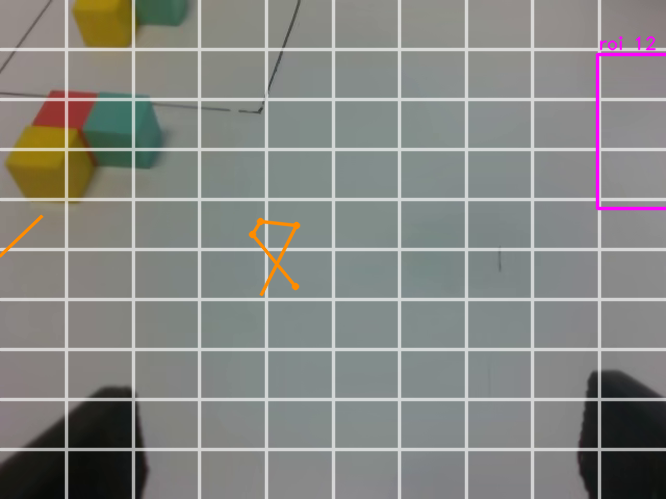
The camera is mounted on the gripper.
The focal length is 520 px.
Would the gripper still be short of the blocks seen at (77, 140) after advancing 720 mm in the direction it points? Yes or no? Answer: no
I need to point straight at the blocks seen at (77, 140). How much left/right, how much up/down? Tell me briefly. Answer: About 185 mm to the left and 3 mm up.
